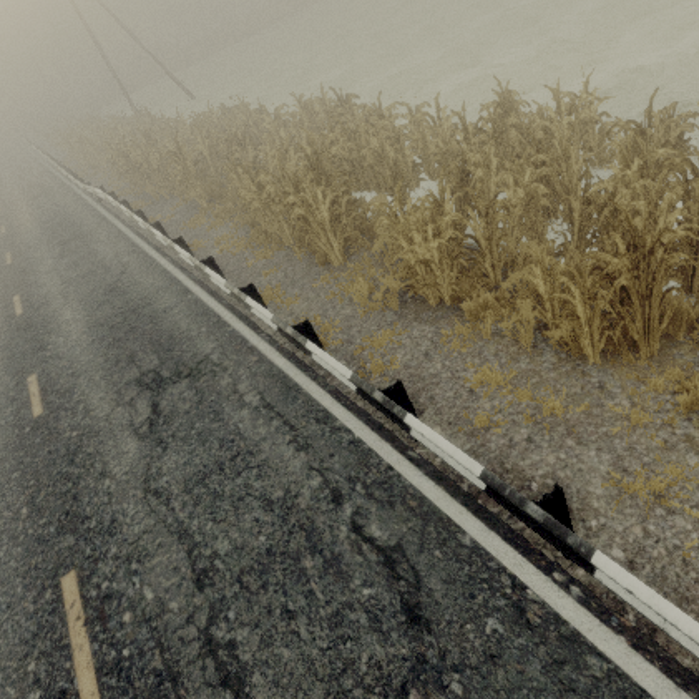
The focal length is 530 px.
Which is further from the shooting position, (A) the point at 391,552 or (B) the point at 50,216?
(B) the point at 50,216

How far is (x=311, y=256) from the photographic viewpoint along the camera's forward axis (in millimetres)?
10687

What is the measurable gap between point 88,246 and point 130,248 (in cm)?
249

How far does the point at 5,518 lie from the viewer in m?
7.56

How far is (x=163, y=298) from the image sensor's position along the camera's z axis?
1139cm

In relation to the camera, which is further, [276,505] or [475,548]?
[276,505]

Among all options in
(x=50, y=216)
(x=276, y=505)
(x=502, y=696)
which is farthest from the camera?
(x=50, y=216)

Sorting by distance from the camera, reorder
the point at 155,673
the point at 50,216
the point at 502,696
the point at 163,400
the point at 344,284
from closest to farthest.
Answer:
the point at 502,696 < the point at 155,673 < the point at 163,400 < the point at 344,284 < the point at 50,216

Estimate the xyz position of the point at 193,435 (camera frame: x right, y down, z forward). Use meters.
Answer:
(-2.18, 1.18, 7.42)

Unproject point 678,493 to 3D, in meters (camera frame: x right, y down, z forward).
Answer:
(2.81, 1.22, 4.66)

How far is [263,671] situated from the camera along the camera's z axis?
4658mm

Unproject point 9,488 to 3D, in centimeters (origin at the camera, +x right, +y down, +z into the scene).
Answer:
(-515, 209, 807)

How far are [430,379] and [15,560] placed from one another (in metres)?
5.77

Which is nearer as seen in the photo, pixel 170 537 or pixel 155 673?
pixel 155 673

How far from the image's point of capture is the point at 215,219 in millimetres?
14521

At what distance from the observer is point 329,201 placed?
9.97 meters

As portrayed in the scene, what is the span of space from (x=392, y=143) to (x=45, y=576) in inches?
403

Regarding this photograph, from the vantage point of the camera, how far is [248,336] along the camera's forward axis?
9.00 metres

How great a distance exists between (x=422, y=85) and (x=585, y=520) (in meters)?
17.8

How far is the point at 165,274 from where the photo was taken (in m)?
12.4

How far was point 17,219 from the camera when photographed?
2377cm

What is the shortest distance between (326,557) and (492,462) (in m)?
1.94
